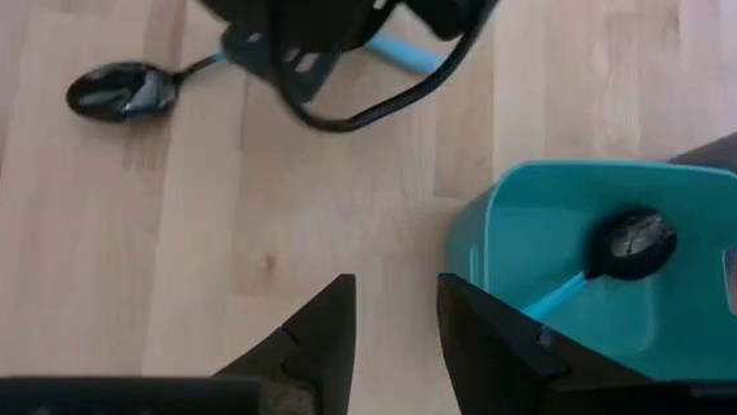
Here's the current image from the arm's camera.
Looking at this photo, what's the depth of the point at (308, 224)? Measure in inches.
11.5 in.
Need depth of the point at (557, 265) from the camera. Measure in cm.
33.0 cm.
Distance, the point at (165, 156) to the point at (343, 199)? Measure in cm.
12.2 cm.
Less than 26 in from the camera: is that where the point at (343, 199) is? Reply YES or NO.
YES.
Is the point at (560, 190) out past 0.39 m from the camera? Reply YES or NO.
NO.
